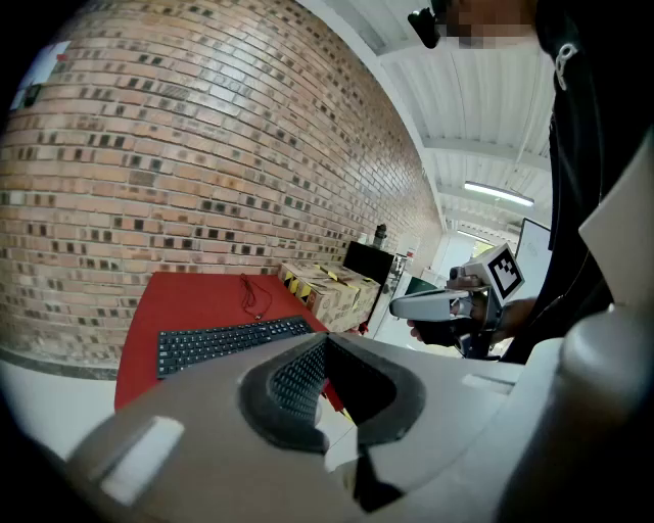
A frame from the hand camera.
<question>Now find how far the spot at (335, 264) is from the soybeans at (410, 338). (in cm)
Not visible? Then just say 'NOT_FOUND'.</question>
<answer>NOT_FOUND</answer>
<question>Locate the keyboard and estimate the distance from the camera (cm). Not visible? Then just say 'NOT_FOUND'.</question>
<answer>(230, 340), 32.6 centimetres</answer>
